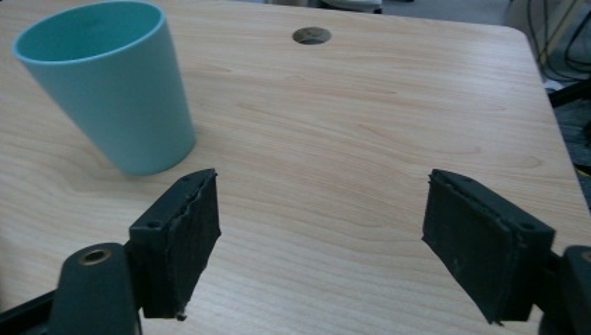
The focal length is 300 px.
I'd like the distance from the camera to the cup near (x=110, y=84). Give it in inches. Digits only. 6.7
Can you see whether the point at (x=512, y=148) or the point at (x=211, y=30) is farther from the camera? point at (x=211, y=30)
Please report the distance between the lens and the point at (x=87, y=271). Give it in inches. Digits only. 2.3
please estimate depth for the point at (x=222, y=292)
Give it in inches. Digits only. 6.9
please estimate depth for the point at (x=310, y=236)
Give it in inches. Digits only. 7.7
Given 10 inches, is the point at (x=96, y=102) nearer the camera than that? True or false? true
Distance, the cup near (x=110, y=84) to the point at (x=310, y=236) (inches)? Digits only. 5.9
